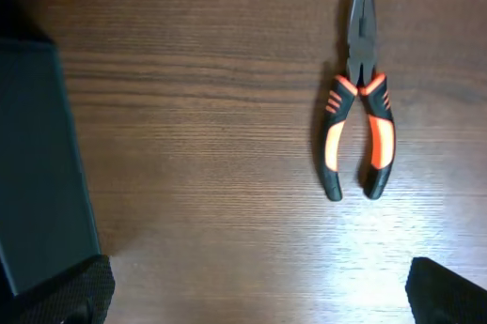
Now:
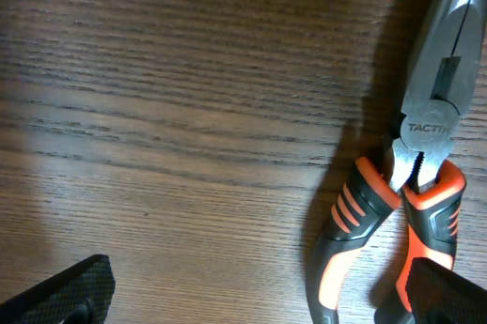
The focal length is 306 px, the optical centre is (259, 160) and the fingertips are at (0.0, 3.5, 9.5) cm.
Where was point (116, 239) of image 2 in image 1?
[203, 150]
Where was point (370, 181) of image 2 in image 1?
[341, 80]
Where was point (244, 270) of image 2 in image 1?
[280, 165]
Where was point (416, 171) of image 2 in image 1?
[361, 74]
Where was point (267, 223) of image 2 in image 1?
[291, 127]
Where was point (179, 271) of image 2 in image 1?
[240, 171]
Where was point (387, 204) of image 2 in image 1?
[351, 92]
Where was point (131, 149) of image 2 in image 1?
[218, 87]
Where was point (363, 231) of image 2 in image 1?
[342, 109]
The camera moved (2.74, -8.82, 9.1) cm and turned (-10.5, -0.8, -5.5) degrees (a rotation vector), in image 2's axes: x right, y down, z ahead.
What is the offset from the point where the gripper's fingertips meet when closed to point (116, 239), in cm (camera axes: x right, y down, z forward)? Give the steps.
In image 1: (203, 150)
Lens distortion: small
With the camera's turn undone = (203, 150) rotated by (10.5, 0.8, 5.5) degrees = (210, 88)
Parallax in y = 88 - 239 = -151 px
Pixels from centre = 88 - 160 = -72 px
Depth = (focal length × move down - pixels from centre × move ahead) / parallax = (306 × (-8.82) - (-72) × 9.1) / (-151) = (-2698.92 - (-655.2)) / (-151) = -2043.72 / (-151) = 13.5 cm
Right of the camera = (x - centre x) × depth / focal length = (116 - 259) × 13.5 / 306 = -6.3 cm
Down from the camera = (y - centre y) × depth / focal length = (239 - 160) × 13.5 / 306 = 3.5 cm
From the fingertips = (right, down, depth) - fingertips = (-6.3, 3.5, 13.5) - (0.0, 3.5, 9.5) = (-6.3, 0.0, 4.0) cm
Would the fingertips close on that exact spot? no
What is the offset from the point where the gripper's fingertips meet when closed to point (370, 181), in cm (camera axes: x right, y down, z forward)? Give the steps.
In image 1: (341, 80)
Lens distortion: small
With the camera's turn undone = (341, 80) rotated by (10.5, 0.8, 5.5) degrees = (362, 25)
Parallax in y = 25 - 181 = -156 px
Pixels from centre = 25 - 160 = -135 px
Depth = (focal length × move down - pixels from centre × move ahead) / parallax = (306 × (-8.82) - (-135) × 9.1) / (-156) = (-2698.92 - (-1228.5)) / (-156) = -1470.42 / (-156) = 9.4 cm
Right of the camera = (x - centre x) × depth / focal length = (370 - 259) × 9.4 / 306 = 3.4 cm
Down from the camera = (y - centre y) × depth / focal length = (181 - 160) × 9.4 / 306 = 0.6 cm
From the fingertips = (right, down, depth) - fingertips = (3.4, 0.6, 9.4) - (0.0, 3.5, 9.5) = (3.4, -2.9, -0.1) cm
Would the fingertips close on that exact spot? no
